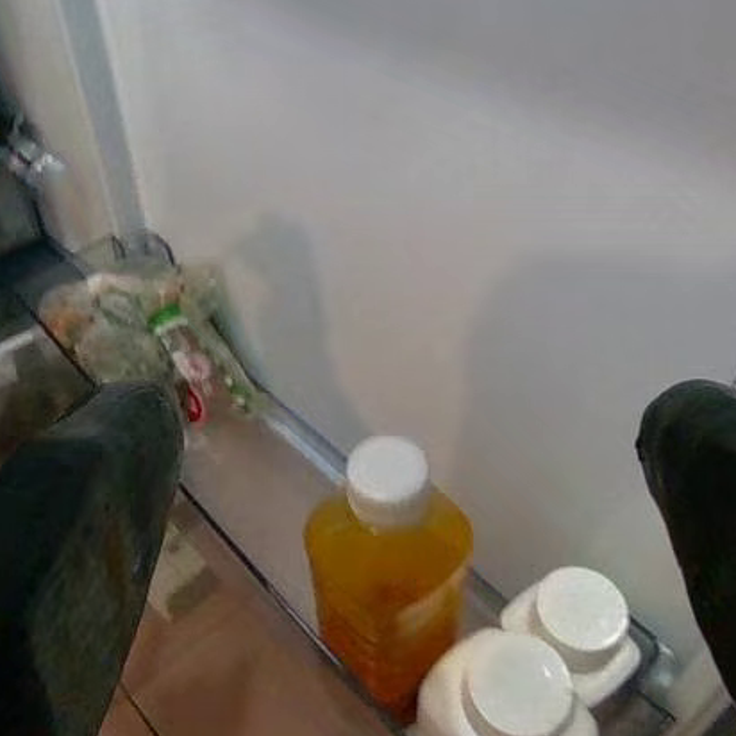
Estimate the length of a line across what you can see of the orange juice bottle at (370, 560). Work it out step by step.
Real size ≈ 7.8 cm
Endpoints: (306, 525), (462, 612)
Apparent size = √((462 - 306)² + (612 - 525)²) = 179 px
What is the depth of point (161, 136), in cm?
48.3
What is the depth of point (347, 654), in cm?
34.4
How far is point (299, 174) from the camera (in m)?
0.380
